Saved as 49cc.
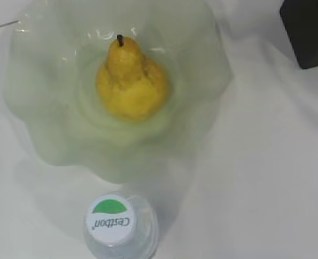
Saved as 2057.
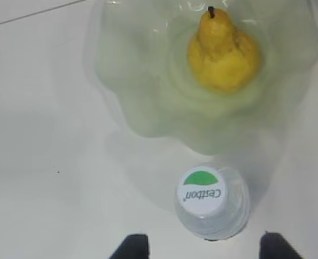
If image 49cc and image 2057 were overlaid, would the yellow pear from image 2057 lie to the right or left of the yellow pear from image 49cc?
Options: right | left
right
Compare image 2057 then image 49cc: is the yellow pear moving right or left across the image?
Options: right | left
left
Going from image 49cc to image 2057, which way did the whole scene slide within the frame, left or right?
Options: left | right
right
